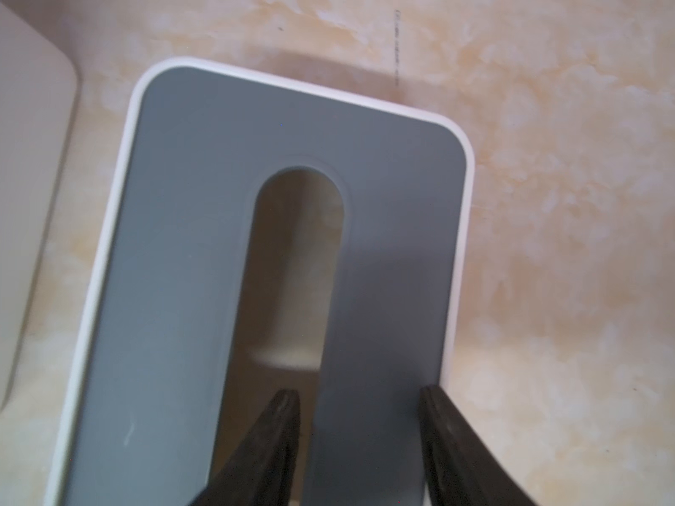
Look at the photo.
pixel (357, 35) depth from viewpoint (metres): 0.164
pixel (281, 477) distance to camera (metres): 0.082
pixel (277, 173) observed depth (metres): 0.097
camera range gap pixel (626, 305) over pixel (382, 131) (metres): 0.063
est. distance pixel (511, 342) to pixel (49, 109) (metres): 0.258
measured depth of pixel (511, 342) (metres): 0.157
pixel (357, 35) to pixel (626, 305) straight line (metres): 0.221
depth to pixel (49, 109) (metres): 0.139
